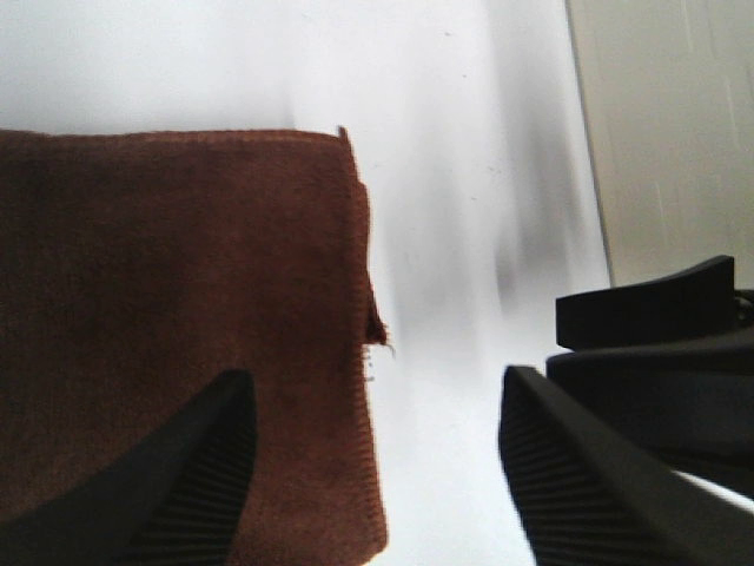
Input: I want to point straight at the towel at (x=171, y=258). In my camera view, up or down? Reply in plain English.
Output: In the picture, up.
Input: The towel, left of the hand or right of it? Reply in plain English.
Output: Left, as far as I can tell.
